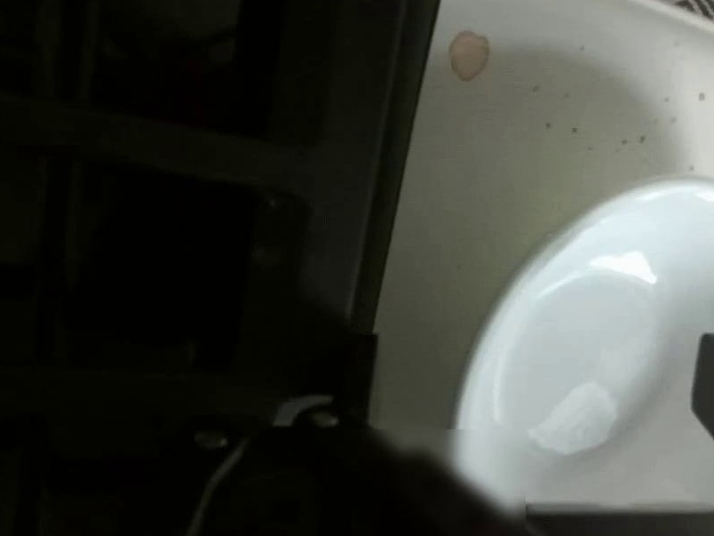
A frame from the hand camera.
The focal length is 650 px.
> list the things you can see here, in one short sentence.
a white dish, a pale stained surface, a dark framed structure and some dark gripper parts.
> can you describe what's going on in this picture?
a shiny white dish sits on a pale surface that has a brownish stain and some small dark specks on it. the left side is taken up by a very dark framed structure that's hard to make out. dark, blurry parts, likely the gripper, show along the bottom and right edges.
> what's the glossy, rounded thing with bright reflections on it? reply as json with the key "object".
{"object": "white bowl"}
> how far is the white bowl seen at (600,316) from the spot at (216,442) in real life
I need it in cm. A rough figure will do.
14
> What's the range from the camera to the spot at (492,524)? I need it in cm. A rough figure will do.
8
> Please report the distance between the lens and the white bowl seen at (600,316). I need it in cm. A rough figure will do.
21
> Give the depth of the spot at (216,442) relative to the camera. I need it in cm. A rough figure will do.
12
